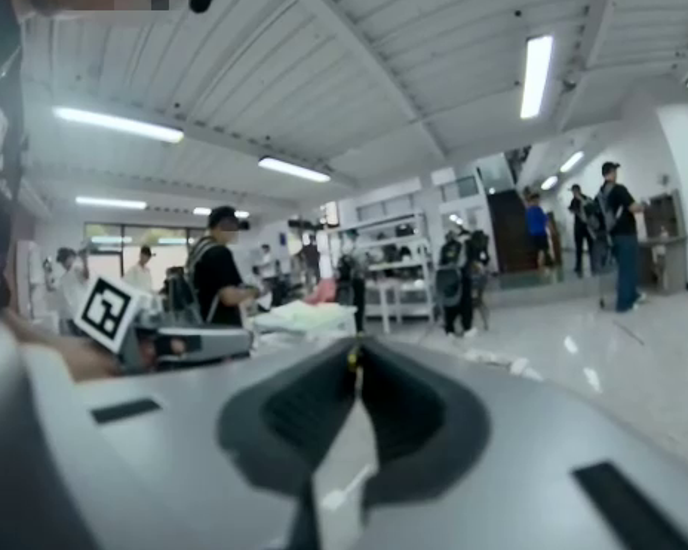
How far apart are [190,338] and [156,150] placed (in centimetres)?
360.4

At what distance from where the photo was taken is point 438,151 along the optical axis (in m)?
2.992

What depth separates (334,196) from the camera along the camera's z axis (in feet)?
15.661

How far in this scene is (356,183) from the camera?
4.579 meters

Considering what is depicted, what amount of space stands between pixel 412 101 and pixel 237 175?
318.5 centimetres

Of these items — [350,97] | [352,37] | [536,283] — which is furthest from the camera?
[536,283]

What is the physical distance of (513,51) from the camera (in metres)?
1.109

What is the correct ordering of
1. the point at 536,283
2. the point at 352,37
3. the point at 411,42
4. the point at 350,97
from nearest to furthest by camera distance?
the point at 352,37 < the point at 411,42 < the point at 350,97 < the point at 536,283

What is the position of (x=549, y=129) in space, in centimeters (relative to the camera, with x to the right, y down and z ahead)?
(329.9, -216.3, 225.8)

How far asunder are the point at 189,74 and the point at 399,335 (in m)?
3.966

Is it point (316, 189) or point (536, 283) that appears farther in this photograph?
point (316, 189)

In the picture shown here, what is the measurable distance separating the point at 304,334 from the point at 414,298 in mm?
3427

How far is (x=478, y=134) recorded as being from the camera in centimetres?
281.5

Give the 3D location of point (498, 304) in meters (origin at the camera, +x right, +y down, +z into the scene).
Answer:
(2.637, 0.599, 3.414)

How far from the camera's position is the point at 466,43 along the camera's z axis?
113.7cm

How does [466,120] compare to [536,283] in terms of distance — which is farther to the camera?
[536,283]

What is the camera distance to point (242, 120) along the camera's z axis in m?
2.094

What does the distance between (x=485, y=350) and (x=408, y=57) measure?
121.71 inches

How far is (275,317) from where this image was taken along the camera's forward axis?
192.9 cm

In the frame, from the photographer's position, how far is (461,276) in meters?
2.523

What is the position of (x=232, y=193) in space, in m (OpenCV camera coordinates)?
(-2.450, -1.683, 4.356)

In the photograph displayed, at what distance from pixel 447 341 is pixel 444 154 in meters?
2.940
